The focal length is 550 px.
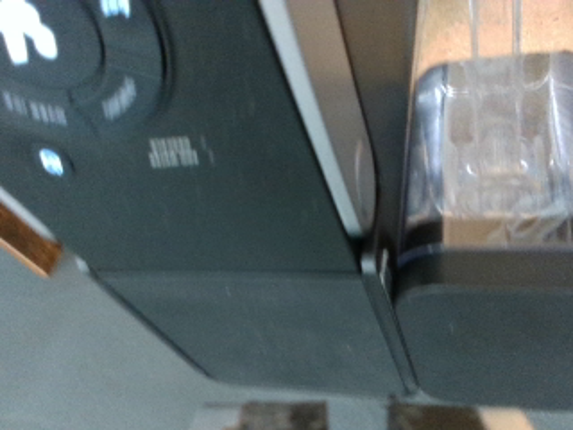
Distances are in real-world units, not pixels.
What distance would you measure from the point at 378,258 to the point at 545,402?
0.125 metres

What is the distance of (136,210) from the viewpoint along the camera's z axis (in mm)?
174

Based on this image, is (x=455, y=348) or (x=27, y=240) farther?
(x=27, y=240)

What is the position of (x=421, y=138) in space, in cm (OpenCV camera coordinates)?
(5.3, -3.1, 23.0)

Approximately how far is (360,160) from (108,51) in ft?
0.253

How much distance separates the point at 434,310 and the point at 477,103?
0.094 m

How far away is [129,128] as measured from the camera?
0.141 metres

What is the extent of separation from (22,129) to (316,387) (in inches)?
7.88

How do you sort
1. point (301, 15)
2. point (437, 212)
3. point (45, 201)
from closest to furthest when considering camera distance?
point (301, 15) → point (45, 201) → point (437, 212)

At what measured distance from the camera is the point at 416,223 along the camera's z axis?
208 millimetres

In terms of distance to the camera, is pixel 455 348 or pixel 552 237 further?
pixel 455 348

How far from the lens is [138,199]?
16.8cm

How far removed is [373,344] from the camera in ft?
0.752

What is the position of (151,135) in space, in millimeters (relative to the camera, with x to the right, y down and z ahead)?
(-37, -20, 142)

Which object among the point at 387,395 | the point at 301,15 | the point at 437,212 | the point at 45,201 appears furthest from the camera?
the point at 387,395

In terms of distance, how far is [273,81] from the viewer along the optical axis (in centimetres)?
12.0

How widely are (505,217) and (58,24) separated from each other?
0.152 m

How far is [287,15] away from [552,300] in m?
0.127

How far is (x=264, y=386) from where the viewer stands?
305 millimetres

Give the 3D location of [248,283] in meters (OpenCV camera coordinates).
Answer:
(-0.018, 0.026, 0.204)

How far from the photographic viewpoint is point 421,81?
0.250 metres

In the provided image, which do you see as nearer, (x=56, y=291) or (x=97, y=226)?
(x=97, y=226)

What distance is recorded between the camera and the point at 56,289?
1.800ft
